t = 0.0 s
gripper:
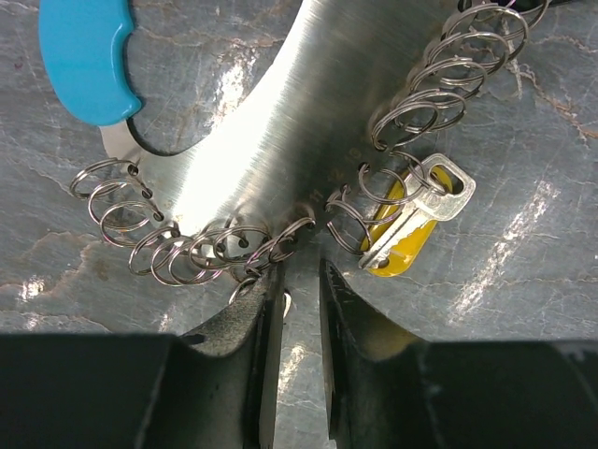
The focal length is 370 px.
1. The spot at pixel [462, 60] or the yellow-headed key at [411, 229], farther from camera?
The yellow-headed key at [411, 229] is further.
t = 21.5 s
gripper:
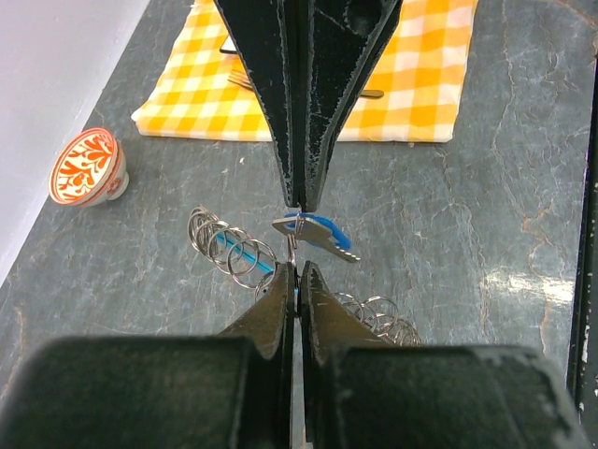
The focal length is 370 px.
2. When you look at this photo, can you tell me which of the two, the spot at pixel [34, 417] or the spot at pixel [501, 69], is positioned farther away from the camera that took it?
That's the spot at pixel [501, 69].
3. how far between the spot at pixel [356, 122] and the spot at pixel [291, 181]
My estimate is 29 centimeters.
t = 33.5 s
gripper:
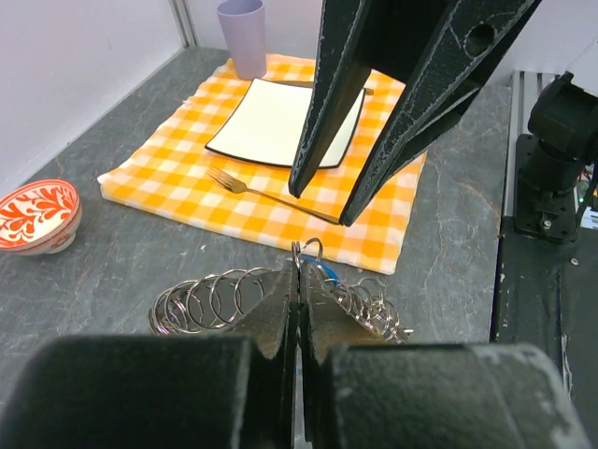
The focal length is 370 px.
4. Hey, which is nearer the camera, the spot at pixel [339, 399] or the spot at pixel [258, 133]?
The nearer one is the spot at pixel [339, 399].
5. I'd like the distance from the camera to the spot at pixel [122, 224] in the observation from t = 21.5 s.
About 49 centimeters from the camera.
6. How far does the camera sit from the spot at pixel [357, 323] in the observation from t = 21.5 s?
Roughly 9 centimeters.
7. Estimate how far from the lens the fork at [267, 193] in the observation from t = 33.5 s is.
The fork at [267, 193] in the observation from t = 33.5 s sits about 52 centimeters away.
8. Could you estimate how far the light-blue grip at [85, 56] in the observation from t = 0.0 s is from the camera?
Roughly 12 centimeters from the viewpoint.
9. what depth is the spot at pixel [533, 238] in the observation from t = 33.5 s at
Maybe 45 centimeters.
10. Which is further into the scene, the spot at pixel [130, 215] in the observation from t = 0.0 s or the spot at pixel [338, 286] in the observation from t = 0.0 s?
It would be the spot at pixel [130, 215] in the observation from t = 0.0 s.
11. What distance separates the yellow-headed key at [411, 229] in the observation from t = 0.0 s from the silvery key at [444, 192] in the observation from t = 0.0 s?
I get 2 centimeters.
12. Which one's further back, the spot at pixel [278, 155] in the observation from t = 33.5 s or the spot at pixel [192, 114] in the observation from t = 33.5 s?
I'd go with the spot at pixel [192, 114] in the observation from t = 33.5 s.
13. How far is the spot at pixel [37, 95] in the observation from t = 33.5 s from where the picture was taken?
About 60 centimeters from the camera.
